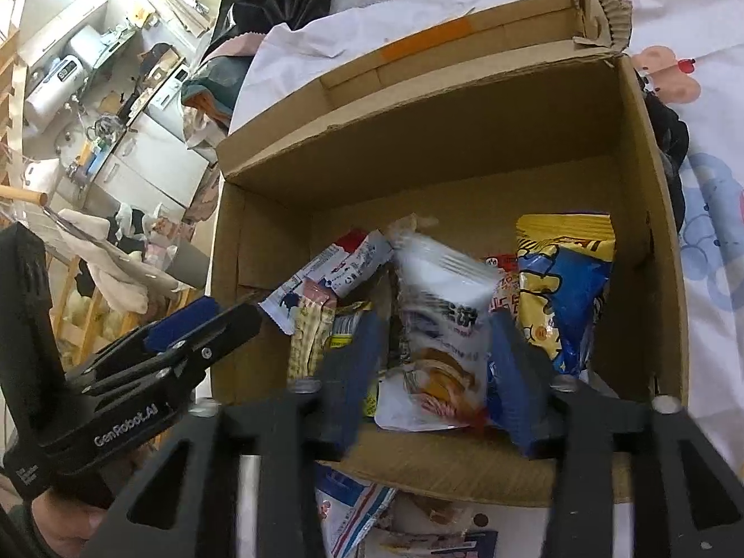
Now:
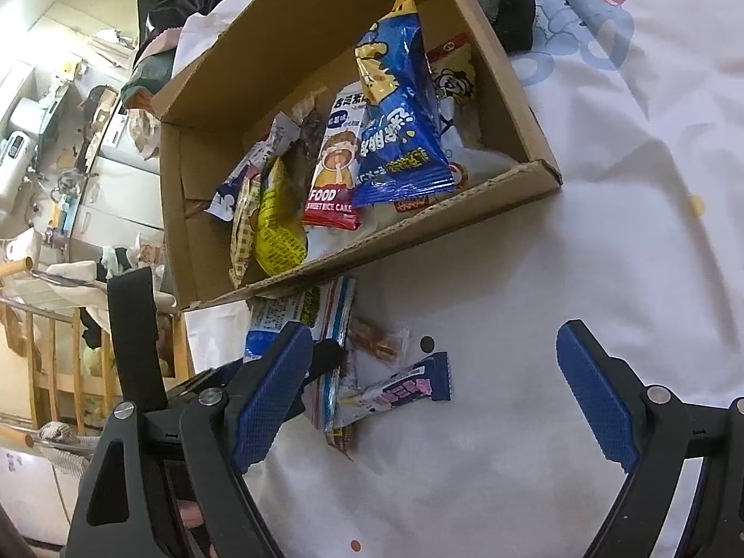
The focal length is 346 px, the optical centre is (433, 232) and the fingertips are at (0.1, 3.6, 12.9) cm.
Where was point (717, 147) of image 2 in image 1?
out of view
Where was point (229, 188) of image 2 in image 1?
[295, 298]
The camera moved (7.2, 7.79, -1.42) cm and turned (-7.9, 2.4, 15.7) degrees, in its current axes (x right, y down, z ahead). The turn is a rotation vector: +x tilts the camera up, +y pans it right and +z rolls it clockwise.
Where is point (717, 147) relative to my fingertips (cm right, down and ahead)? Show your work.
Match in image 1: out of view, so can't triangulate
Depth by eye: about 12.7 cm
Right of the camera: about 14.4 cm
Down from the camera: about -4.3 cm
From the fingertips = (right, down, depth) - fingertips = (14.4, -4.3, 12.7) - (0.1, 3.6, 12.9) = (14.3, -7.9, -0.2) cm
Between the fingers? no
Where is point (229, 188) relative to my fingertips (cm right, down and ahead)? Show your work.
Match in image 1: (295, 298)
Lens distortion: too large to triangulate
Depth by eye: about 24.0 cm
Right of the camera: about -16.3 cm
Down from the camera: about -3.5 cm
From the fingertips = (right, down, depth) - fingertips = (-16.3, -3.5, 24.0) - (0.1, 3.6, 12.9) = (-16.4, -7.1, 11.1) cm
Between the fingers? no
